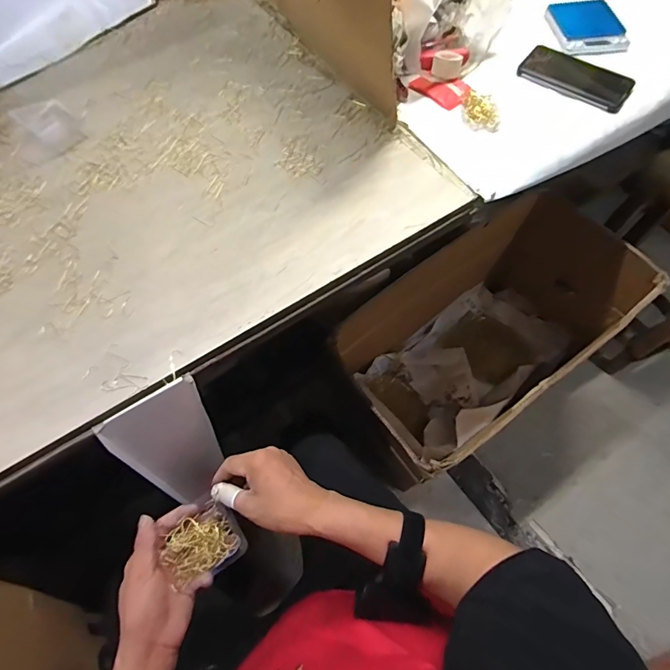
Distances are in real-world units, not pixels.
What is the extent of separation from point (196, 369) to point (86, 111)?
0.51 m

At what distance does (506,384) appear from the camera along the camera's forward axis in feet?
3.50

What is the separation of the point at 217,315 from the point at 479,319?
0.96 meters

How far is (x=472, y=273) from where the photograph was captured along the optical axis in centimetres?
104.5

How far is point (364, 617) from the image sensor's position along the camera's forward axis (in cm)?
38.9

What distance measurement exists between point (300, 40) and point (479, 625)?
85.5 centimetres

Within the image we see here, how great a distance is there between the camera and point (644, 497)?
47.62 inches

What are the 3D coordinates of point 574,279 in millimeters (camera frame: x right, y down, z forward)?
(664, -154, 1123)

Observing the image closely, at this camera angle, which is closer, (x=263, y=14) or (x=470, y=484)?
(x=263, y=14)

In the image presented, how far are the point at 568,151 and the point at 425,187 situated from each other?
0.22 meters

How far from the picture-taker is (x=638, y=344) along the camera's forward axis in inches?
43.49

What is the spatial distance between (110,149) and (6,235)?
19.4 cm

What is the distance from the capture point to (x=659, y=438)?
1.24m

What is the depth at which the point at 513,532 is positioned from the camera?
106.8cm

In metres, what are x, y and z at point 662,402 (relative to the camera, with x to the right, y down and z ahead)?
(0.954, 0.195, 1.180)

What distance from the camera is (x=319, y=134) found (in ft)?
2.00

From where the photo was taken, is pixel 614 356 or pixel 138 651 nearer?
pixel 138 651

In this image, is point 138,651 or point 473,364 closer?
point 138,651

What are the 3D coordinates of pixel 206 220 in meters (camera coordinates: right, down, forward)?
(-0.175, -0.157, 0.555)

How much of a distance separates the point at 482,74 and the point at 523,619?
72.3 cm

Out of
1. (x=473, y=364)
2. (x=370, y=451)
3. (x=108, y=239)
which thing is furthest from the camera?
(x=473, y=364)

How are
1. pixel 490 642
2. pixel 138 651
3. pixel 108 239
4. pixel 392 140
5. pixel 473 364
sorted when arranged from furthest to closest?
pixel 473 364, pixel 392 140, pixel 108 239, pixel 138 651, pixel 490 642

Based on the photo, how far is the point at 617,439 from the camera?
3.957 feet
